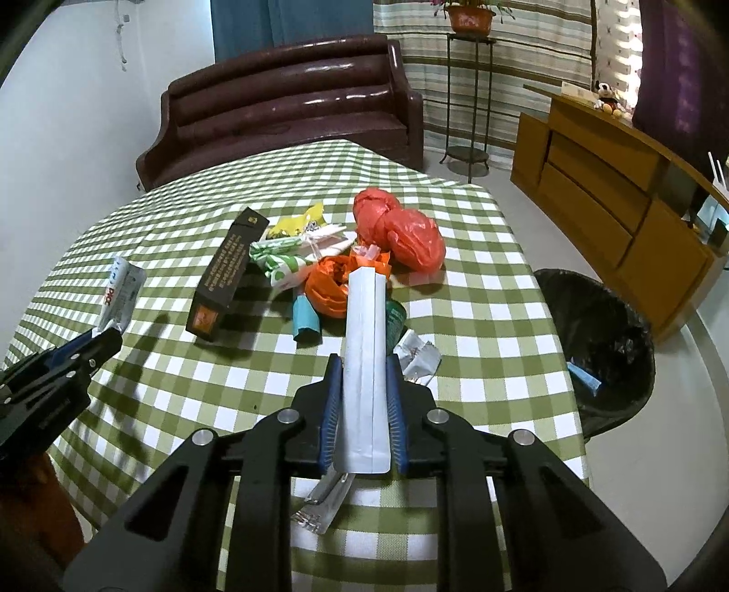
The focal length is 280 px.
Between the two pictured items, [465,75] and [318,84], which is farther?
[318,84]

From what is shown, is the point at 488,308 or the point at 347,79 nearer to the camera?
the point at 488,308

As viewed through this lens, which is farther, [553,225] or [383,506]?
[553,225]

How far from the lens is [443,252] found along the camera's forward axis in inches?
7.14

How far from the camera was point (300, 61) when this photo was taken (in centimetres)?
146.2

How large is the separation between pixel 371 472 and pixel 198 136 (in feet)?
7.414

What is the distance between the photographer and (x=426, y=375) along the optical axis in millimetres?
146

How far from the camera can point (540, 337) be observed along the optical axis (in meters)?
0.158

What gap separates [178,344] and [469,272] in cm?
23.0

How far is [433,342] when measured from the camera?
0.530 feet

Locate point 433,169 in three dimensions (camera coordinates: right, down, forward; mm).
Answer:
(456, -829, 1703)

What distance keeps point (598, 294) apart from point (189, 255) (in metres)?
0.524

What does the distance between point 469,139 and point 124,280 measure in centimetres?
202.1

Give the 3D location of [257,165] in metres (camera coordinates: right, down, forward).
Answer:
(-0.200, -0.238, 0.458)

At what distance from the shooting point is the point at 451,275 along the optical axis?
20.0 centimetres

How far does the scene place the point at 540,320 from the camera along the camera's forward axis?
0.168 meters

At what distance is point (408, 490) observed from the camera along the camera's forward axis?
107mm
